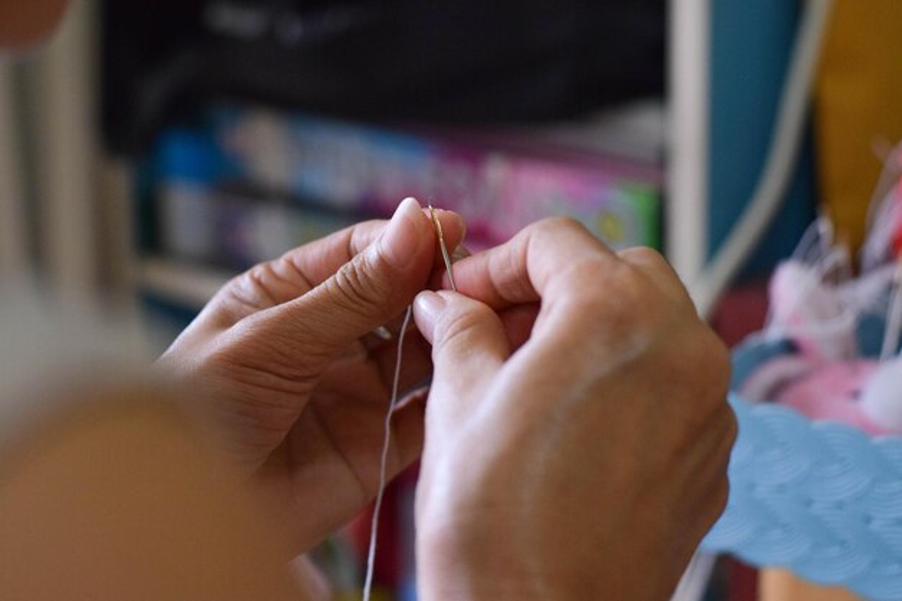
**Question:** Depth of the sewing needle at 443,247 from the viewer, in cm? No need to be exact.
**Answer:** 54 cm

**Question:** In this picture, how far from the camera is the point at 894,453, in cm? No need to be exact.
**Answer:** 53 cm

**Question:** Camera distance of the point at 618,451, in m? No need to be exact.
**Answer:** 0.46 m

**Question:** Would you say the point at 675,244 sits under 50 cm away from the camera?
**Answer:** no

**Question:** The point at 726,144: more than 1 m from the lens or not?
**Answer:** no

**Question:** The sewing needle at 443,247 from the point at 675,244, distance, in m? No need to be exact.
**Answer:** 0.27 m

